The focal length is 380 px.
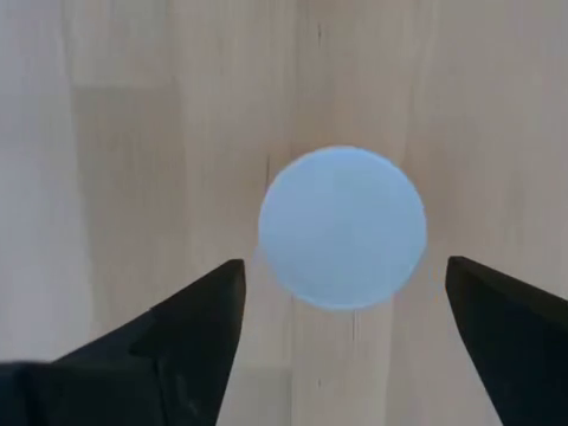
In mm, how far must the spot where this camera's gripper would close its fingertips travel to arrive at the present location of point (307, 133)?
71

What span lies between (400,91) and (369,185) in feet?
0.249

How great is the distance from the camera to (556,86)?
0.142 meters

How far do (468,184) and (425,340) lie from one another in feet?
0.245

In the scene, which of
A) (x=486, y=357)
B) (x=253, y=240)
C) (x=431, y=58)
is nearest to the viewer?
(x=486, y=357)

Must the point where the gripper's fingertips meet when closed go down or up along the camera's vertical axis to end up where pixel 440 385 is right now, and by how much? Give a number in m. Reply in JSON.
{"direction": "down", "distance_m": 0.066}

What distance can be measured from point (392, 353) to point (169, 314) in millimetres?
135

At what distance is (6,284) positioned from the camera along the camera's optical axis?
7.48 inches

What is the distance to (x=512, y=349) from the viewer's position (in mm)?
75

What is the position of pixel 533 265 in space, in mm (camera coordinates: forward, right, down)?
(159, 110, 23)

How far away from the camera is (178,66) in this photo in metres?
0.158

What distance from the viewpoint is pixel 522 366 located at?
7.2cm

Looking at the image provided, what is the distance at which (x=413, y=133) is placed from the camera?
0.153 m

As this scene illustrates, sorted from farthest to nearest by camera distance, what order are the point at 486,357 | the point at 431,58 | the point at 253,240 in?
the point at 253,240, the point at 431,58, the point at 486,357

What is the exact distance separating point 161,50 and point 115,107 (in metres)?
0.031

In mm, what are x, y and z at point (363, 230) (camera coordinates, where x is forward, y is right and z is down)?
(95, 20, 4)

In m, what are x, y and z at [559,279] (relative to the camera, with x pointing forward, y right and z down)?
(0.159, 0.122, 0.030)

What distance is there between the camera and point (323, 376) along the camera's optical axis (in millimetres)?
183

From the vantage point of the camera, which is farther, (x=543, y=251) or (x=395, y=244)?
(x=543, y=251)

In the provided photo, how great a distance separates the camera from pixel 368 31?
0.479 feet

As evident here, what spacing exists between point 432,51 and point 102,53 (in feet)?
0.438

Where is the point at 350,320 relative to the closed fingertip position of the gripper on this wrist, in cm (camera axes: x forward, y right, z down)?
(6.7, 1.2, 3.3)

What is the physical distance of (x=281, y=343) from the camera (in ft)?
0.595

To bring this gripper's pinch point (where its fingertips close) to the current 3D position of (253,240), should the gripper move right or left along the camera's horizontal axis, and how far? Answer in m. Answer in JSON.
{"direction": "left", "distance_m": 0.032}

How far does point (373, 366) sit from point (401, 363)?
1.3 centimetres

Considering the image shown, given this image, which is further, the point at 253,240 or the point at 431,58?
the point at 253,240
